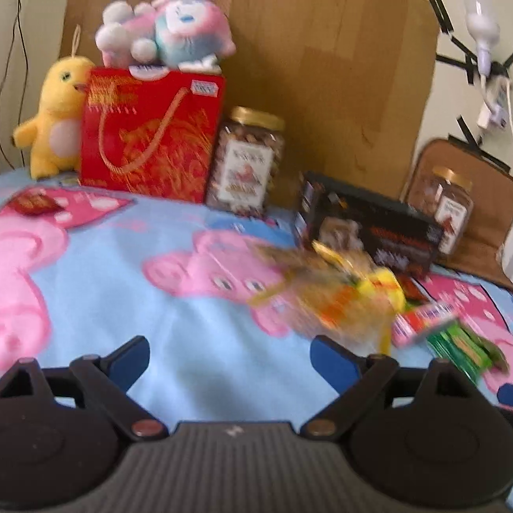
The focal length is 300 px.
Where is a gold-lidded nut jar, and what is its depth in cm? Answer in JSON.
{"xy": [249, 145], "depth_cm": 37.4}
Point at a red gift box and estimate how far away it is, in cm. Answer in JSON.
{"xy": [148, 122], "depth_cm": 36.1}
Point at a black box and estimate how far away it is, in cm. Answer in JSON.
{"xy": [344, 216], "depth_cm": 32.5}
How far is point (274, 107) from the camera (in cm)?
46.3
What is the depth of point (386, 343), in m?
0.198
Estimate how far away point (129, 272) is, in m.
0.241
